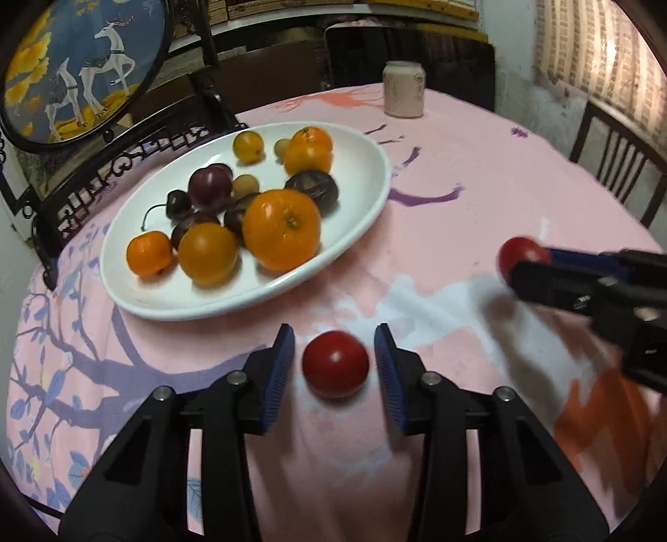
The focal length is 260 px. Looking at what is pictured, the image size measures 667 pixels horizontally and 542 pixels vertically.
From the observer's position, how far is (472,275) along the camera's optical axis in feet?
0.479

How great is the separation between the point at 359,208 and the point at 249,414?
0.141 meters

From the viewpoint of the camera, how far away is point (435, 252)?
0.531ft

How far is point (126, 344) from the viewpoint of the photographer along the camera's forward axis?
129mm

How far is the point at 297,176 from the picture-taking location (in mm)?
179

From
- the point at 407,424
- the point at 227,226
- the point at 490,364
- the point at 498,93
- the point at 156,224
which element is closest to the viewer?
the point at 407,424

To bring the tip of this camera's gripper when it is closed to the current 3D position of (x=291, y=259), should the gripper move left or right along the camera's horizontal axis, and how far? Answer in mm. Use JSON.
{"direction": "left", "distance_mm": 21}

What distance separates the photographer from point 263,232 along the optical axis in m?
0.124

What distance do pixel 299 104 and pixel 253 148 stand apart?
0.258 metres

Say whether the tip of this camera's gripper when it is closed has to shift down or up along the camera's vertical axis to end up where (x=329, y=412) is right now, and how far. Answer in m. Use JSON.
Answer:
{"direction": "down", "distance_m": 0.034}

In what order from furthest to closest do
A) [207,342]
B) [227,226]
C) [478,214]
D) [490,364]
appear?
[478,214], [227,226], [207,342], [490,364]

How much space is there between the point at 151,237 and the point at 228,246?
66mm

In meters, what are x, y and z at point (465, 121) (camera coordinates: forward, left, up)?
(0.319, -0.209, 0.224)

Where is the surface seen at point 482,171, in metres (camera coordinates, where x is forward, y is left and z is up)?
(0.221, -0.156, 0.096)

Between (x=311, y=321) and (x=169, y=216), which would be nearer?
(x=311, y=321)

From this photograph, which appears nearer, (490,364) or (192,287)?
(490,364)

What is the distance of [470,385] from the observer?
0.104m

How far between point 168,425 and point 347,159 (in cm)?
23.3

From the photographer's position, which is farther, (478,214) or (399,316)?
(478,214)

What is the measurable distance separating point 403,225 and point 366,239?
3.2 cm

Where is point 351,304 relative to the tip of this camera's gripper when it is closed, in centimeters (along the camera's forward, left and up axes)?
(1.0, -1.0, 1.2)

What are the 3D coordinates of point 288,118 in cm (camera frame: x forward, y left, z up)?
(37.3, 7.5, 24.3)

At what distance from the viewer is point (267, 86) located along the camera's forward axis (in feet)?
2.746

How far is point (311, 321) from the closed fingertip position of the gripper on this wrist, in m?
0.014

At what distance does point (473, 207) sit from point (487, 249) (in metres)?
0.047

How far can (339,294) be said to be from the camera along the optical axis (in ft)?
0.478

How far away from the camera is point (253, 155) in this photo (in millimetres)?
249
